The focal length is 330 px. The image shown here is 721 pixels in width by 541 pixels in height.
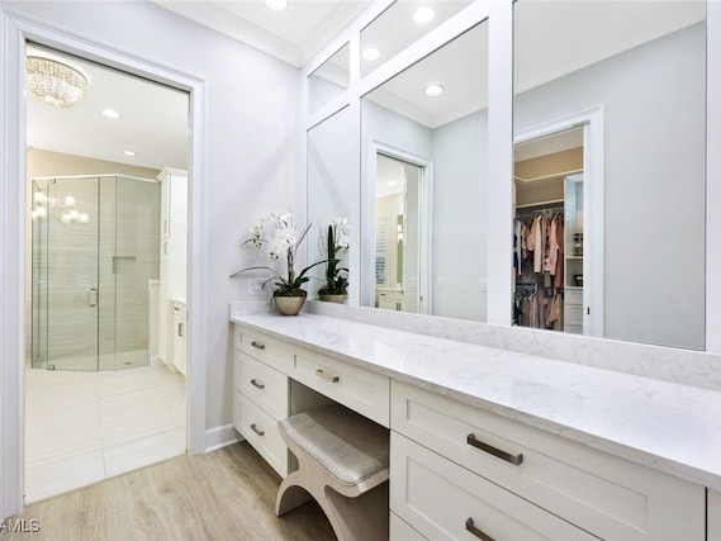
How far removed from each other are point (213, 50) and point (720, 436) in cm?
275

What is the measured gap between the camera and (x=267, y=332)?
1.70 m

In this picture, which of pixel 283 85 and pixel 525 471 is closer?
pixel 525 471

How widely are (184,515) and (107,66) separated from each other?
2.30 m

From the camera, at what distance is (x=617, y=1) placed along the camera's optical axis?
44.5 inches

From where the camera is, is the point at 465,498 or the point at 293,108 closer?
the point at 465,498

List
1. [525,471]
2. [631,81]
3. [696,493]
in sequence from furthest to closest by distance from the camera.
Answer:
[631,81] → [525,471] → [696,493]

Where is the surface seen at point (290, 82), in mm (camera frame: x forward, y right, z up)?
(2460, -516, 1387)

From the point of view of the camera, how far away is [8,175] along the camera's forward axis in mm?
1452

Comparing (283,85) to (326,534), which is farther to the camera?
(283,85)

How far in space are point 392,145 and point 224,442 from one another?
2.10 meters

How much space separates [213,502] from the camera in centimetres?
158

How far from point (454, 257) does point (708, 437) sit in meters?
1.09

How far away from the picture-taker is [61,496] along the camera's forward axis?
1.60 m

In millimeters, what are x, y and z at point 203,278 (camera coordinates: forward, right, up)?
(2040, -966, -46)

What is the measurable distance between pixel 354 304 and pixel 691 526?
5.43ft

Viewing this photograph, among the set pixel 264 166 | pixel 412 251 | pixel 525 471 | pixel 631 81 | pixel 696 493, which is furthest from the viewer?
pixel 264 166

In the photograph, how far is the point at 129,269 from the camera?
405cm

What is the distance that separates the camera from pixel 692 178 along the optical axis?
97 cm

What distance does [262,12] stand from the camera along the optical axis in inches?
80.7

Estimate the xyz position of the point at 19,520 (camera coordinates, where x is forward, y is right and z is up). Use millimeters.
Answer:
(1444, -1491, -1092)

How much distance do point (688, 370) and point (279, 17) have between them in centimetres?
262

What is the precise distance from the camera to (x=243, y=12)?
2050 mm
